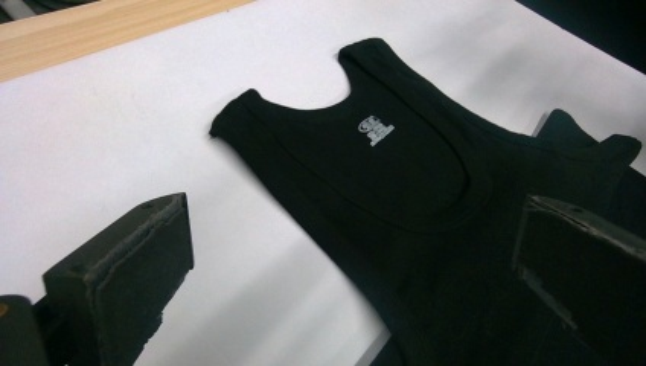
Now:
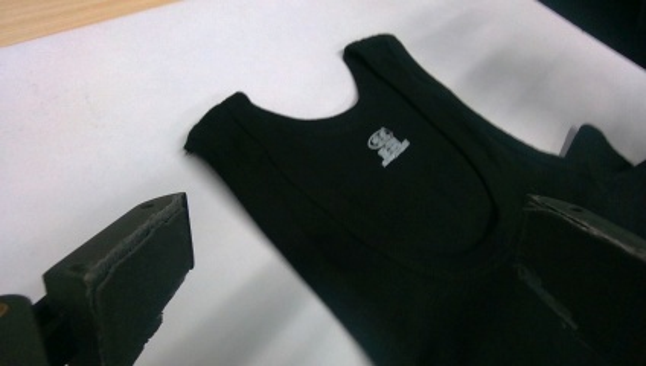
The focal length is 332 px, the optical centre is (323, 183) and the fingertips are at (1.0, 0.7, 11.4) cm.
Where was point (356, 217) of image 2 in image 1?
[348, 185]
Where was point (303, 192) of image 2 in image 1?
[305, 166]
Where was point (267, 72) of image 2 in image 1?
[274, 72]
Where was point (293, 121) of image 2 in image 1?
[296, 111]
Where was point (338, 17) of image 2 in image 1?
[335, 26]
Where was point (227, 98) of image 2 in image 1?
[242, 93]
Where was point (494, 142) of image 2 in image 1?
[469, 125]
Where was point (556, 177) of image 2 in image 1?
[524, 153]
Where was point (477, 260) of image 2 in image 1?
[449, 218]
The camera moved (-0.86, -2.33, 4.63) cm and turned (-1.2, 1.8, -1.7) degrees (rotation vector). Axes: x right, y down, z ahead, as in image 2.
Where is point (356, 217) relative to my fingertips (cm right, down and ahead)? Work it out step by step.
Same point in image 1: (348, 185)
Lens distortion: small
With the camera's turn undone = (348, 185) rotated by (1.2, -1.8, 1.7) degrees = (338, 179)
Parallax in y = 179 - 217 = -38 px
Pixels from centre = 179 - 183 = -4 px
Depth = (focal length × move down - pixels from centre × move ahead) / parallax = (332 × (-2.33) - (-4) × 4.63) / (-38) = (-773.56 - (-18.52)) / (-38) = -755.04 / (-38) = 19.9 cm
Right of the camera = (x - centre x) × depth / focal length = (356 - 323) × 19.9 / 332 = 2.0 cm
Down from the camera = (y - centre y) × depth / focal length = (217 - 183) × 19.9 / 332 = 2.0 cm
Offset = (right, down, depth) - fingertips = (2.0, 2.0, 19.9) - (1.0, 0.7, 11.4) = (1.0, 1.3, 8.5) cm
Between the fingers? no
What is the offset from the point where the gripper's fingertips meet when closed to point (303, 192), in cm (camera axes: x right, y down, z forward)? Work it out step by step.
Same point in image 1: (305, 166)
Lens distortion: small
With the camera's turn undone = (305, 166) rotated by (1.2, -1.8, 1.7) degrees = (295, 158)
Parallax in y = 158 - 192 = -34 px
Pixels from centre = 158 - 183 = -25 px
Depth = (focal length × move down - pixels from centre × move ahead) / parallax = (332 × (-2.33) - (-25) × 4.63) / (-34) = (-773.56 - (-115.75)) / (-34) = -657.81 / (-34) = 19.3 cm
Right of the camera = (x - centre x) × depth / focal length = (303 - 323) × 19.3 / 332 = -1.2 cm
Down from the camera = (y - centre y) × depth / focal length = (192 - 183) × 19.3 / 332 = 0.5 cm
Offset = (right, down, depth) - fingertips = (-1.2, 0.5, 19.3) - (1.0, 0.7, 11.4) = (-2.2, -0.2, 7.9) cm
Between the fingers? no
